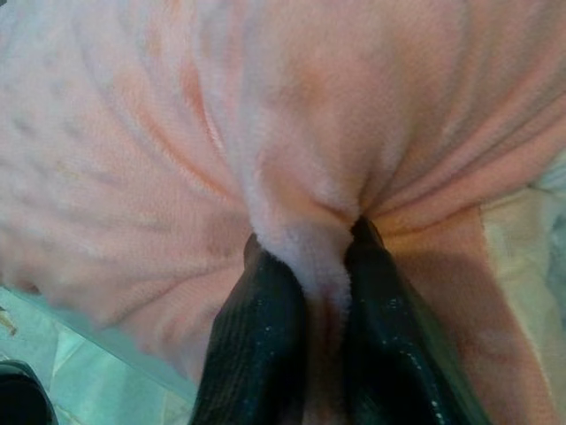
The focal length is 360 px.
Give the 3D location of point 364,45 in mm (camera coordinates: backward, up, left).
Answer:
(-66, 30, -15)

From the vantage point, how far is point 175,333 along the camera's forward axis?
0.371ft

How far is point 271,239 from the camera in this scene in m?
0.064

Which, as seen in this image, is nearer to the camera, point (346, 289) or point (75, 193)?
point (346, 289)

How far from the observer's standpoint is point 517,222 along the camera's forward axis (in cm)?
9.4

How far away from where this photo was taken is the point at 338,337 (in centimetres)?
6.6

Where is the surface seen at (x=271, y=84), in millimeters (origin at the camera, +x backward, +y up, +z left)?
(-66, 23, 2)

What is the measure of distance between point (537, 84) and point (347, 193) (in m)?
0.052

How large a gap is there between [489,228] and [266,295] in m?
0.066

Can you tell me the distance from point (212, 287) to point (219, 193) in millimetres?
29

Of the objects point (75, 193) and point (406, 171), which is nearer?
point (406, 171)

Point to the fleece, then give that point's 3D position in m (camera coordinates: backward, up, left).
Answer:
[292,133], at (-0.065, 0.014, -0.002)

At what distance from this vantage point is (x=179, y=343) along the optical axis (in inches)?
4.46

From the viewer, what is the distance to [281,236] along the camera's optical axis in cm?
6.3

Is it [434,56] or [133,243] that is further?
[133,243]

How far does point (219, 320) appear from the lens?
0.062m

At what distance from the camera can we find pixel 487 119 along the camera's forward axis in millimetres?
82
